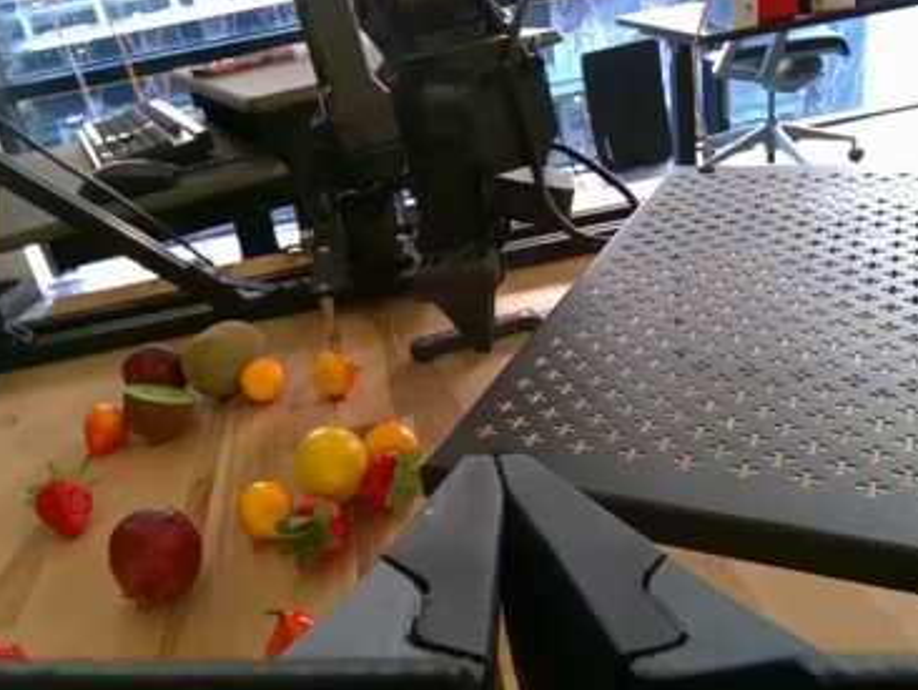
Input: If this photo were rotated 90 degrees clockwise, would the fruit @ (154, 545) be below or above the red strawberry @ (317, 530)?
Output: above
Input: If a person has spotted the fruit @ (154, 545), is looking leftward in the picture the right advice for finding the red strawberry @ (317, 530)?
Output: no
